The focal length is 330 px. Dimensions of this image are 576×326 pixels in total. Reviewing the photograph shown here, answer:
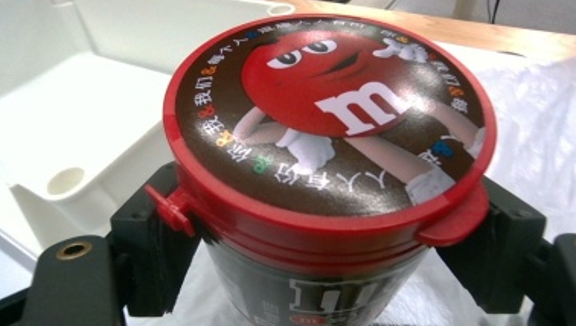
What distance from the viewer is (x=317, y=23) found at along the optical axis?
88mm

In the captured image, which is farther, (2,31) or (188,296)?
(2,31)

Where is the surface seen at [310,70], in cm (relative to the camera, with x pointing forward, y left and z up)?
(7.4, -0.5, 2.1)

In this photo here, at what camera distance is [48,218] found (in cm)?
15.2

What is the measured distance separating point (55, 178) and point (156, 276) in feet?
0.329

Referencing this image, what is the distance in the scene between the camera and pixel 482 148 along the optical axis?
6.0 centimetres

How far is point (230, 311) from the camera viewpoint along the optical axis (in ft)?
0.534

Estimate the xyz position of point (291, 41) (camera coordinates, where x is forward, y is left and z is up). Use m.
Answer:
(0.082, -0.001, 0.030)

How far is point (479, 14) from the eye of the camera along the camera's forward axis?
1560 millimetres

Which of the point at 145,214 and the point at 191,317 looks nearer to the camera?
the point at 145,214

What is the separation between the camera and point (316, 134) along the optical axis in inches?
2.41

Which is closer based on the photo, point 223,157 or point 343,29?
point 223,157

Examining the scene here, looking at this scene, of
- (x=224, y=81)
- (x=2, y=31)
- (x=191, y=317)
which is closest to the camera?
(x=224, y=81)

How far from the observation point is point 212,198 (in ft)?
0.181

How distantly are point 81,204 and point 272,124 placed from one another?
113 mm

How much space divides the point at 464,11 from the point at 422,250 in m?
1.638

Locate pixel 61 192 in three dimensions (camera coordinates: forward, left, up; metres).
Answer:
(0.133, 0.091, -0.012)

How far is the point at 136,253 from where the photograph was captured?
6.8 cm

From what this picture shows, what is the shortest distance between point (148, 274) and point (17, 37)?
38.8 cm

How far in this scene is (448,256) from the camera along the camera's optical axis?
87 mm

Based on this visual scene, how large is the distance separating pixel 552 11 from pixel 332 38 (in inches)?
88.84

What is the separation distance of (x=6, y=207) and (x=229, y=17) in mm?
217

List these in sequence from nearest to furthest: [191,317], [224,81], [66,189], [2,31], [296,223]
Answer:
[296,223]
[224,81]
[66,189]
[191,317]
[2,31]
